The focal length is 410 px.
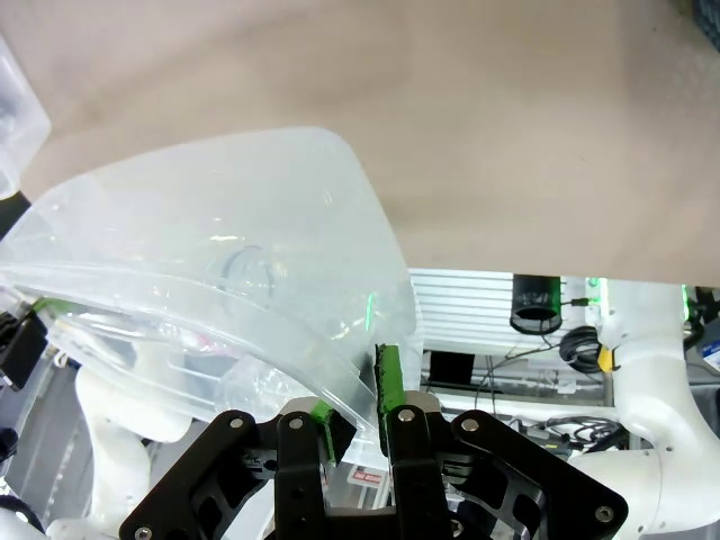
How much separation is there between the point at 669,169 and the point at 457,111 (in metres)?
0.186

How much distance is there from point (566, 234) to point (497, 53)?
19.0cm

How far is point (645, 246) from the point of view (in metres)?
0.332

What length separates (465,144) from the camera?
1.006 feet

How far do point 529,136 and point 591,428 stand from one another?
0.832m

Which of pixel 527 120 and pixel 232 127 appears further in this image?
pixel 232 127

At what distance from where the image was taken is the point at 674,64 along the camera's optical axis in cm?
19.0

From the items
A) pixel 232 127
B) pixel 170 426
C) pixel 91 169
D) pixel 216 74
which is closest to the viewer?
pixel 216 74

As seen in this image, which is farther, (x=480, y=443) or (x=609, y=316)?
(x=609, y=316)

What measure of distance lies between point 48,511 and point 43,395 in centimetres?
153.8

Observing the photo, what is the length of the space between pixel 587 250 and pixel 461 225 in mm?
131

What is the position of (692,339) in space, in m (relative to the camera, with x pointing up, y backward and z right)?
(-0.098, -0.493, 0.530)

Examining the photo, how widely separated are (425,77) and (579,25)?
117 mm

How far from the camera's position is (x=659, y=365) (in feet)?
1.315

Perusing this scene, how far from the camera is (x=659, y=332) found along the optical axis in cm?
42.3

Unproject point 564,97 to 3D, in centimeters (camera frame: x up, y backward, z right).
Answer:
(12.9, -24.7, 14.5)

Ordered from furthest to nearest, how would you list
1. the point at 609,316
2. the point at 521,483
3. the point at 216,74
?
the point at 609,316, the point at 216,74, the point at 521,483

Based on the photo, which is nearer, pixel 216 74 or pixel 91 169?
pixel 216 74

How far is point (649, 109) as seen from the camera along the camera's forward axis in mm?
226

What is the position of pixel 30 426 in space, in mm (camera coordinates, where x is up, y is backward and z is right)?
(-1849, -3616, -4094)

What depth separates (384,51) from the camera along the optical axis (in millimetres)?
258

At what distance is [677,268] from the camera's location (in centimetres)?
33.6

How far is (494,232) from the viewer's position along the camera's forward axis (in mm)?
378
